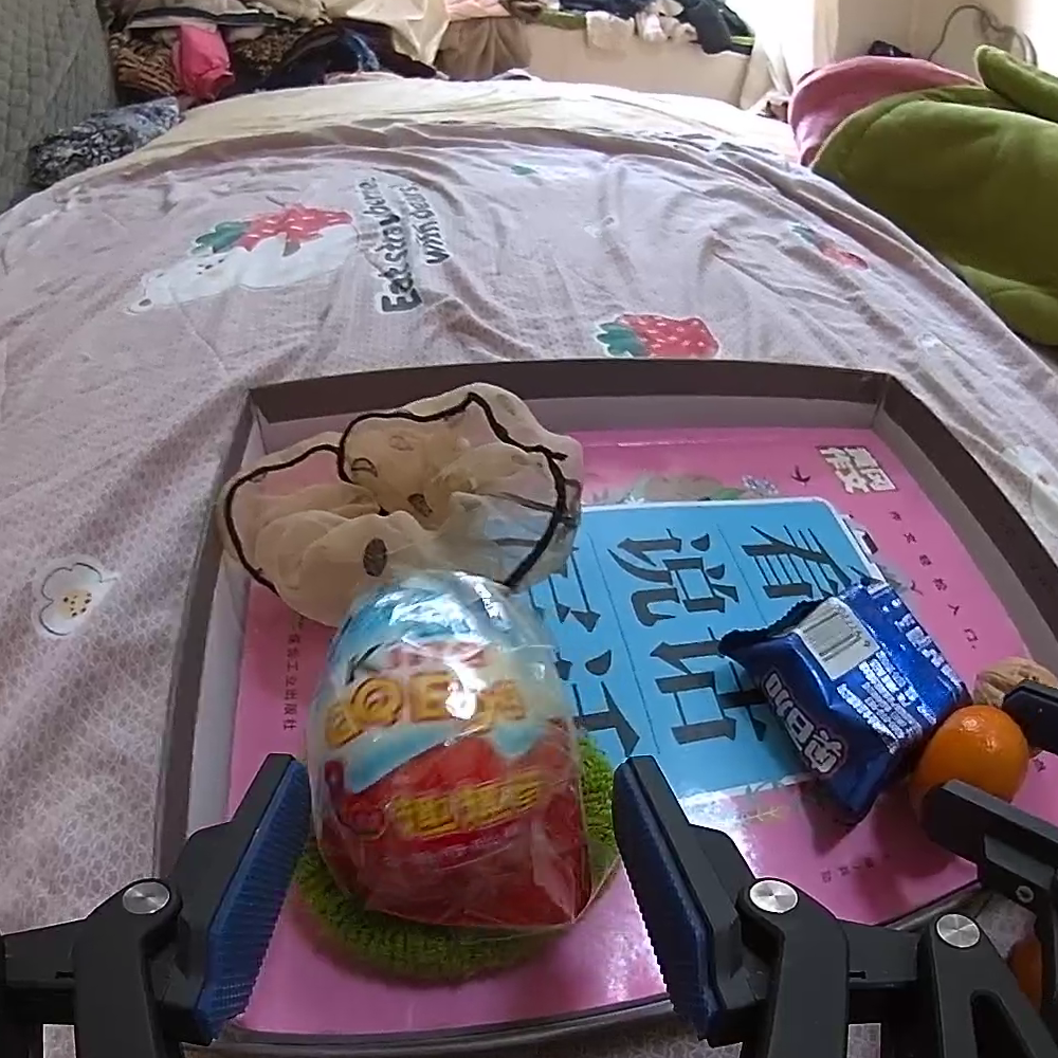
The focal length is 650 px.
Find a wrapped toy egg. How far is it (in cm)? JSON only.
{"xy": [451, 752], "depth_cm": 11.0}
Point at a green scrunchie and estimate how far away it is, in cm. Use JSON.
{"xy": [426, 950], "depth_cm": 12.2}
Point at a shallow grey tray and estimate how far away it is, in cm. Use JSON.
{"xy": [996, 498], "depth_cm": 20.8}
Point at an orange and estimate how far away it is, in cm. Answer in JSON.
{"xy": [974, 752], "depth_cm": 13.0}
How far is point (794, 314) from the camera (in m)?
0.357
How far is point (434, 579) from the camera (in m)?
0.136
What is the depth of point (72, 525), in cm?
22.3
